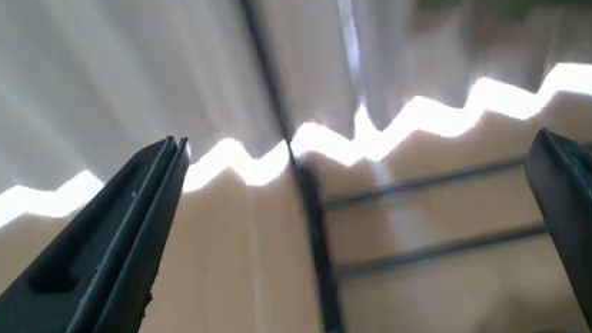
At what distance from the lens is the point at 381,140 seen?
1.060 m

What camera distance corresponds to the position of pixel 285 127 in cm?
104.6

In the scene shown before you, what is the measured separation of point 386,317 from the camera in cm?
82.4

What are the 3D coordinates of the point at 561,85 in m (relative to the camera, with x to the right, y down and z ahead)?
(0.615, -0.190, 1.040)

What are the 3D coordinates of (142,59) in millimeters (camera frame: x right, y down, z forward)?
(-278, -194, 854)

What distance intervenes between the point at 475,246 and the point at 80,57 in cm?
82.1

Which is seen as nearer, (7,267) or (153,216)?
(153,216)

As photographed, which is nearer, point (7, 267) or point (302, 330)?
point (302, 330)

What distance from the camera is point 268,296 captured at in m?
0.894

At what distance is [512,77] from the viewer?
1.006m

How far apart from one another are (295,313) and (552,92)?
0.768 meters

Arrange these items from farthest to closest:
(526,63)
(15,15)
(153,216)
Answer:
1. (526,63)
2. (15,15)
3. (153,216)

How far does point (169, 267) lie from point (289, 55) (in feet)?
1.648

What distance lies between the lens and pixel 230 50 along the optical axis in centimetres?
85.7

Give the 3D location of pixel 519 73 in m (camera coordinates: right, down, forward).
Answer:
(0.494, -0.206, 0.997)

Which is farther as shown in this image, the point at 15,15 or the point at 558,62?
the point at 558,62

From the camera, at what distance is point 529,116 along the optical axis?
1026 millimetres

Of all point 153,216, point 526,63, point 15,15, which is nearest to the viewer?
point 153,216

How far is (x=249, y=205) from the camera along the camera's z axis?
3.366 ft

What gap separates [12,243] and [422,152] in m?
0.945

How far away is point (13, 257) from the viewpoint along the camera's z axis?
104.8 cm

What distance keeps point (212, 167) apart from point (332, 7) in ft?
1.553

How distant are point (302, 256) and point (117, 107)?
1.601 feet
